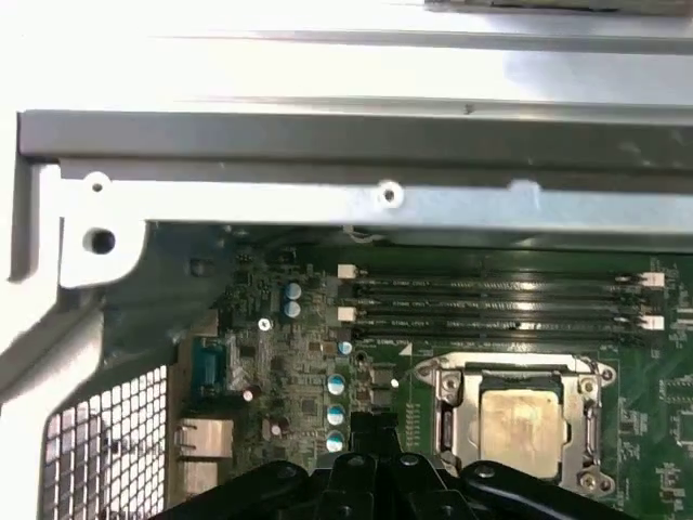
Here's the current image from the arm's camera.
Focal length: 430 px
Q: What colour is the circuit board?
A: Dark green
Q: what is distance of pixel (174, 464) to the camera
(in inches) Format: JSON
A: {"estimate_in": 7.4}
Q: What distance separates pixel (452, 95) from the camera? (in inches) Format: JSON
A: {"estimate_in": 9.8}
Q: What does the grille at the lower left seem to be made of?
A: It seems to be made of metal.
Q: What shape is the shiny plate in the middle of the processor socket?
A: It is roughly square with rounded corners.
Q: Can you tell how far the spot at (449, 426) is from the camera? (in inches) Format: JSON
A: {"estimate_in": 8.4}
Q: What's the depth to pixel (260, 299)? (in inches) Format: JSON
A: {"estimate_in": 8.7}
